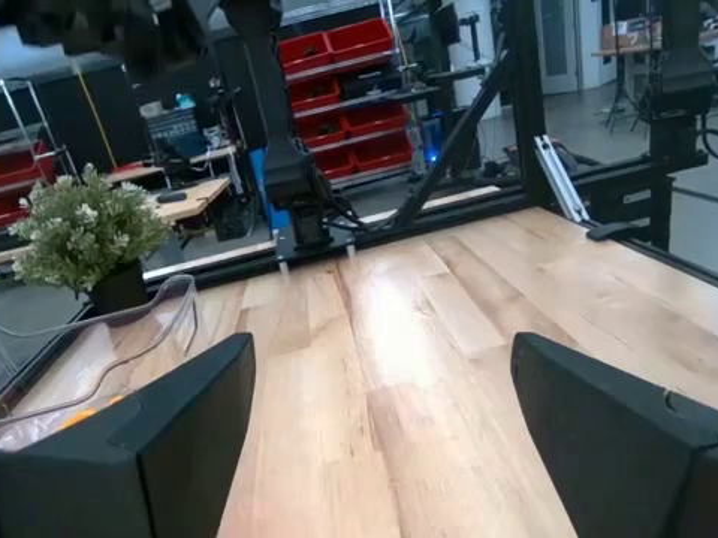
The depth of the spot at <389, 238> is 78 cm.
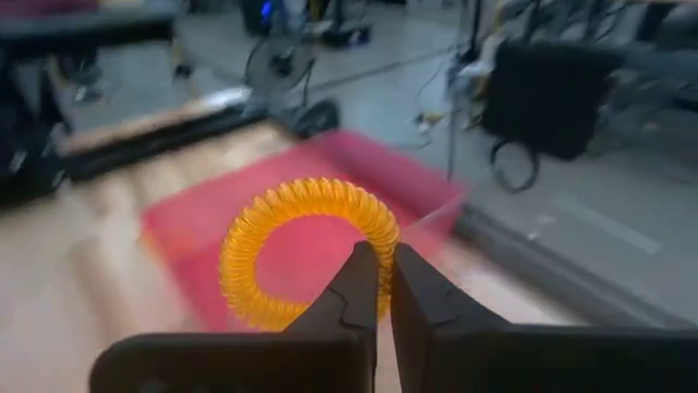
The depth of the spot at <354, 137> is 43 cm.
